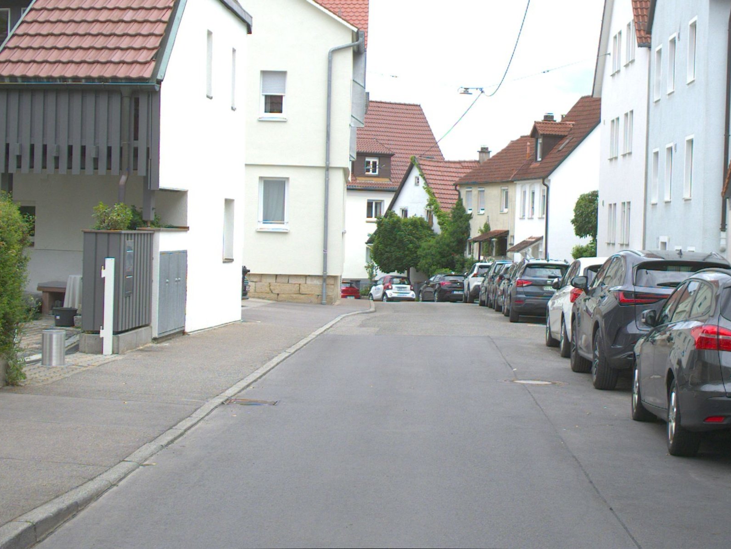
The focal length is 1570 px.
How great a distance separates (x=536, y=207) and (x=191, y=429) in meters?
65.5

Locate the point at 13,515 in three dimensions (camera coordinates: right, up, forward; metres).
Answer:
(-1.88, -1.27, 8.35)

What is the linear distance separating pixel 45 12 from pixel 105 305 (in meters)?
6.01

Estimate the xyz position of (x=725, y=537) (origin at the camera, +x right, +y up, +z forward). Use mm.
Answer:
(2018, -1461, 8785)

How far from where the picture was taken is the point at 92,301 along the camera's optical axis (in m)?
24.1

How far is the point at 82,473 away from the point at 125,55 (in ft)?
45.3

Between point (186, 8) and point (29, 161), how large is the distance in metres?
3.31

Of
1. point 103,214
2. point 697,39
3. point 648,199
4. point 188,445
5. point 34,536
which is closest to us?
point 34,536

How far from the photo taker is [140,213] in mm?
21420

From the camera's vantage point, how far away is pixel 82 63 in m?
23.3

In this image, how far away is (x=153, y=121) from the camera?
22735mm

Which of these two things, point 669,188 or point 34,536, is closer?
point 34,536

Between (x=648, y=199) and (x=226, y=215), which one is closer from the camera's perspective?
(x=226, y=215)

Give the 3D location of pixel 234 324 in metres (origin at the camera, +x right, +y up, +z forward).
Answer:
(-2.37, -0.89, 28.20)

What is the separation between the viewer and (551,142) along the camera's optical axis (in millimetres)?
76796

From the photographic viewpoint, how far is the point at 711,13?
36483 millimetres

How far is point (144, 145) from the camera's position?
22731mm

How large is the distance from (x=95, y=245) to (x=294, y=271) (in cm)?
1790

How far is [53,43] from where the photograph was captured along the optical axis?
78.6ft

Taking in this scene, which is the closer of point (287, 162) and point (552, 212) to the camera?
point (287, 162)

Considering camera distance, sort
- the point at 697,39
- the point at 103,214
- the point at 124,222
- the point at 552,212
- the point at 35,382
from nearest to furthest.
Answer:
1. the point at 35,382
2. the point at 124,222
3. the point at 103,214
4. the point at 697,39
5. the point at 552,212

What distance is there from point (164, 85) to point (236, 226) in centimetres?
564

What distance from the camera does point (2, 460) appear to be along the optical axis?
10.5 meters
